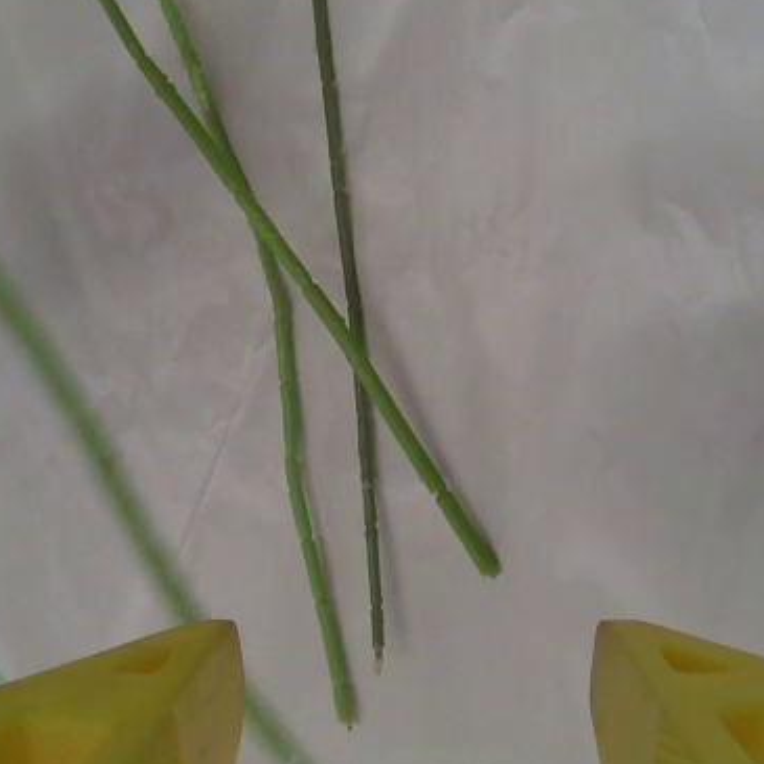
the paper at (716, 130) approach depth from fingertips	13.7 cm
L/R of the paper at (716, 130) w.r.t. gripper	Right
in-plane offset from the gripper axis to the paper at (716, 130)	Right: 7.5 cm, up: 3.3 cm
